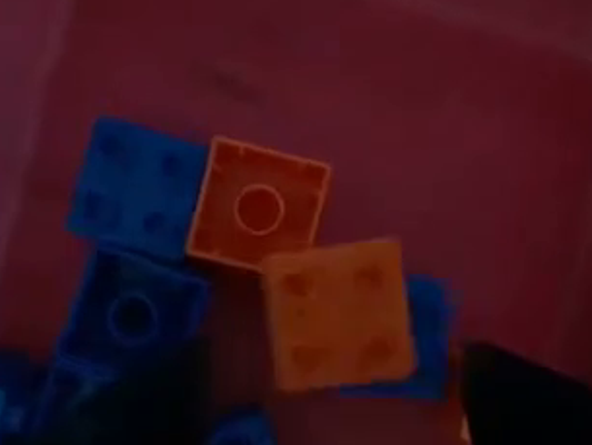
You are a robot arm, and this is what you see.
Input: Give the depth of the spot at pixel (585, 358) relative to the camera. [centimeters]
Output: I'd say 18.3 centimeters.
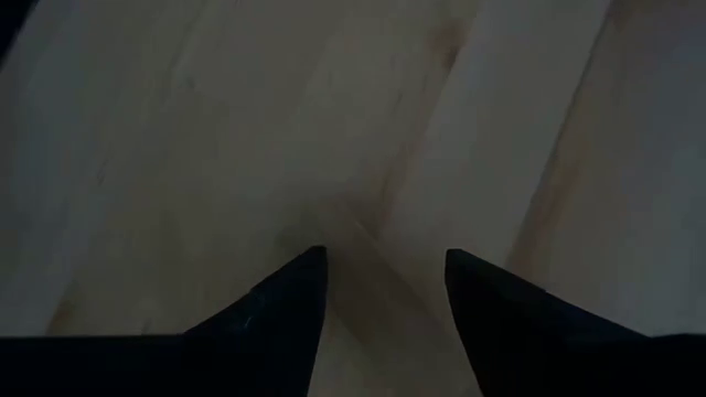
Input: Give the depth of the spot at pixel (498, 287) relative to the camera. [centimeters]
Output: I'd say 7.8 centimeters.
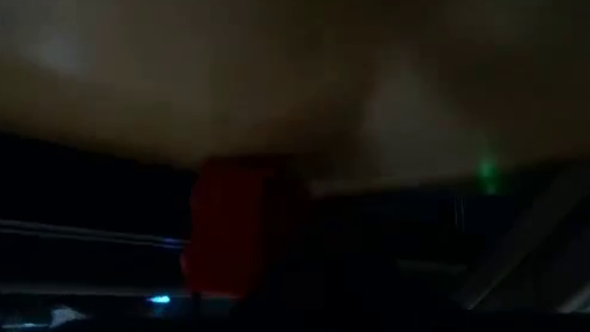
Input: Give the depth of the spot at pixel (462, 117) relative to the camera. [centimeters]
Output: I'd say 5.6 centimeters.
